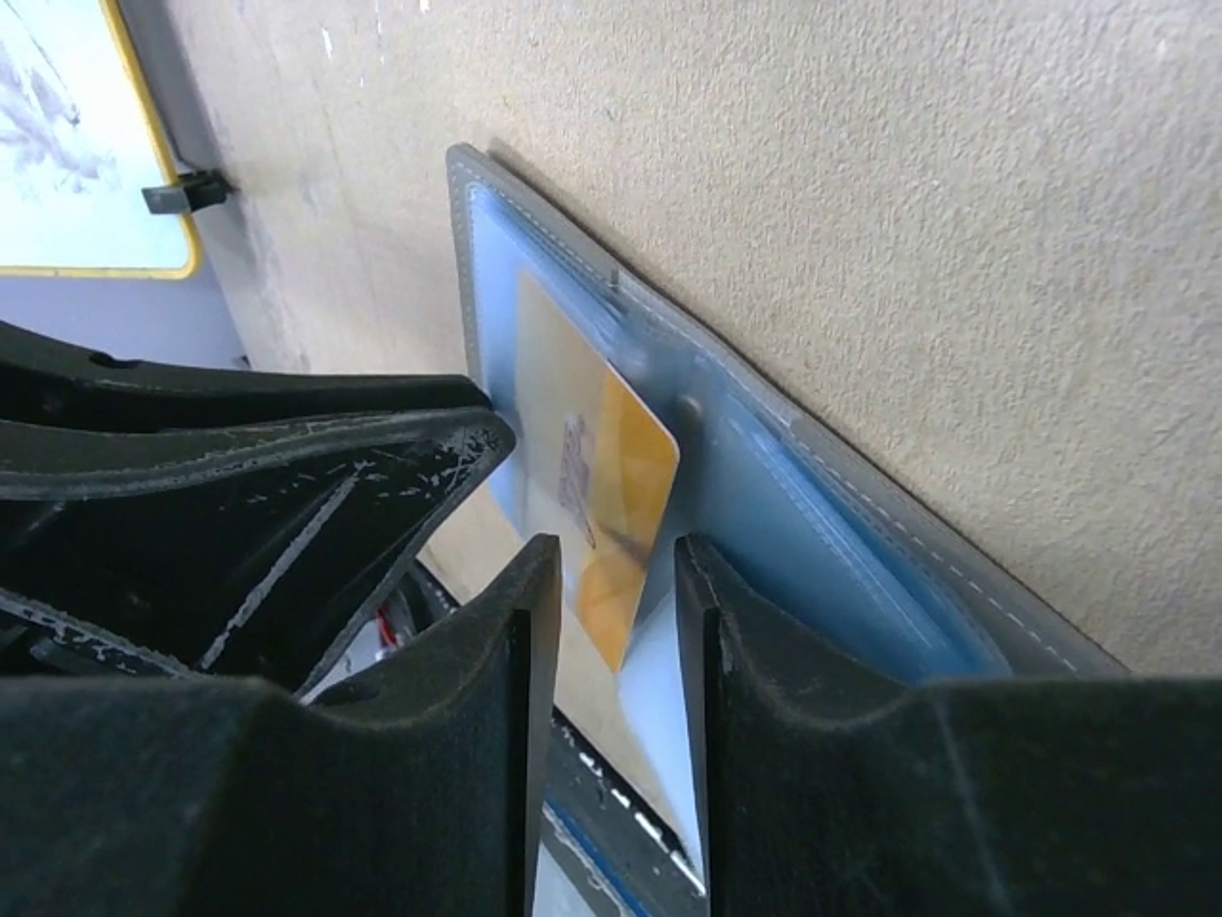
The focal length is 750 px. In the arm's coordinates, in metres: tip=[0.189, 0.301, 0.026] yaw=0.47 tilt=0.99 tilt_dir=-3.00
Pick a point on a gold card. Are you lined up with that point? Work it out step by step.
Gold card: pixel (608, 478)
Spot straight below the gripper: (634, 540)
Offset right in the picture ≈ -0.008 m
Offset up in the picture ≈ 0.011 m
Picture right, in the arm's axes = (cos(yaw), sin(yaw)) = (cos(0.47), sin(0.47)) = (0.892, 0.453)
Picture up, in the arm's axes = (-sin(yaw), cos(yaw)) = (-0.453, 0.892)
Move = offset right × picture right + offset up × picture up = -0.008 × (0.892, 0.453) + 0.011 × (-0.453, 0.892) = (-0.012, 0.006) m
Target = tip + move = (0.189, 0.301) + (-0.012, 0.006) = (0.177, 0.307) m
Length of the move = √((-0.012)² + 0.006²) = 0.013 m
Lined up (within 0.02 m)? 0.013 < 0.02, so yes
